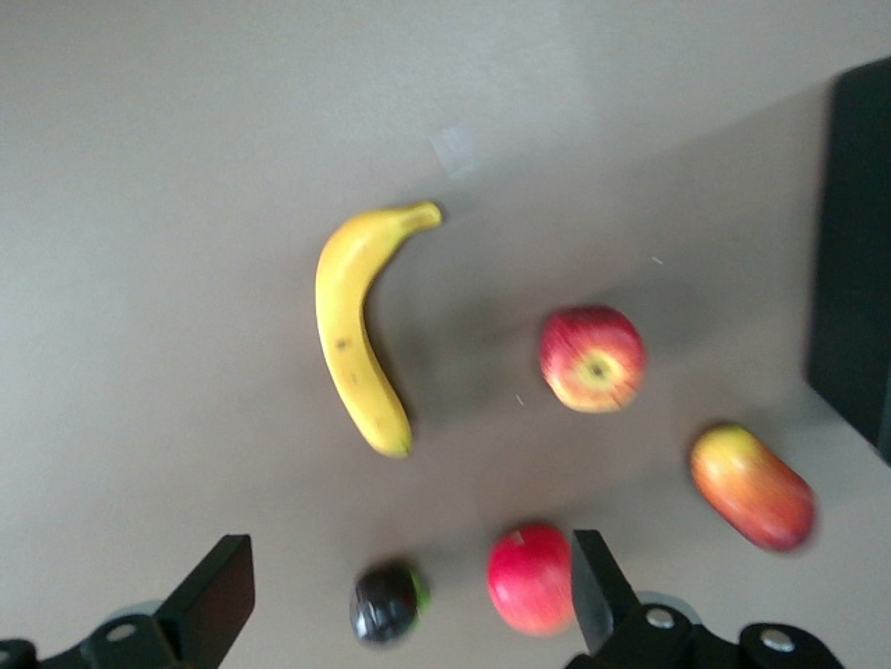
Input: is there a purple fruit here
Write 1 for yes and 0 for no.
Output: 1
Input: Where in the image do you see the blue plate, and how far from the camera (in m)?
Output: This image doesn't seem to have a blue plate in it.
